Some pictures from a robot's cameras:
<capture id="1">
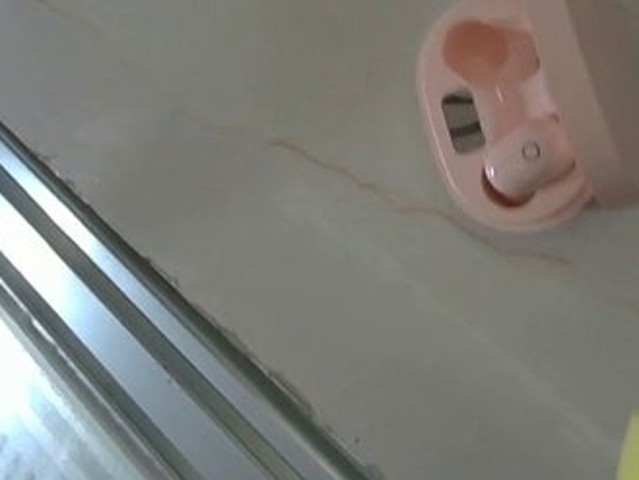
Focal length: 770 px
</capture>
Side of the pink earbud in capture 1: right.
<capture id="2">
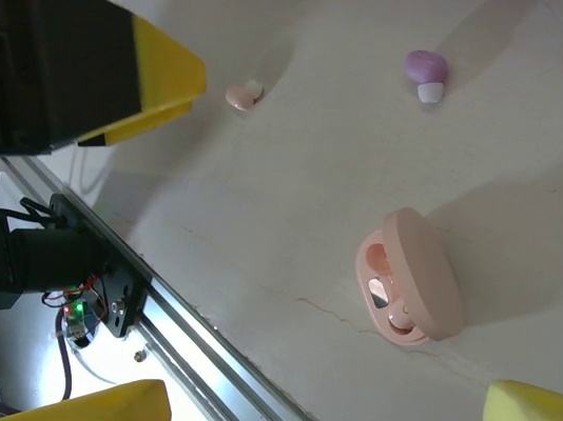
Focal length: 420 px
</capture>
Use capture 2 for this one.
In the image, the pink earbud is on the right.
